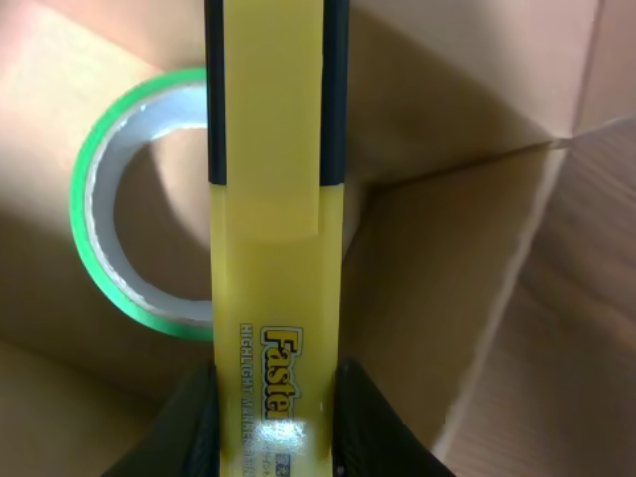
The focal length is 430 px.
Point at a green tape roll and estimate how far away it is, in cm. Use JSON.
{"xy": [162, 106], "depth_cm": 14.5}
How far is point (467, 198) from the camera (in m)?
0.138
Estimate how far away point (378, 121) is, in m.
0.147
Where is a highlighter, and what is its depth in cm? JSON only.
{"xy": [277, 39], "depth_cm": 6.7}
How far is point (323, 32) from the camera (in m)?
0.067
